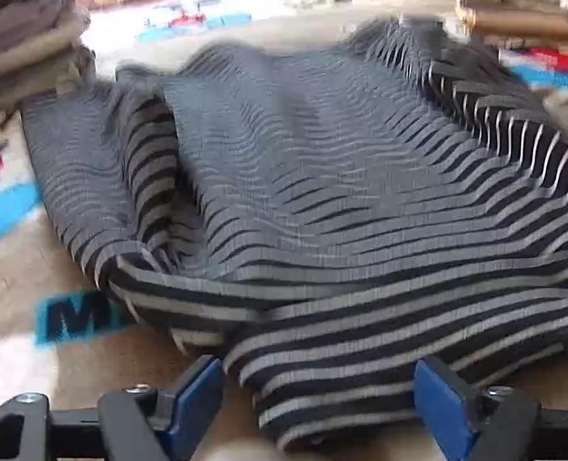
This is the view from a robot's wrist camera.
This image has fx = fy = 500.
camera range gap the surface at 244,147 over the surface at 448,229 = 7.2 centimeters
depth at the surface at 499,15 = 53.2 centimeters
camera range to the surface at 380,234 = 20.8 centimeters
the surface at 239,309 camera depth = 16.8 centimeters
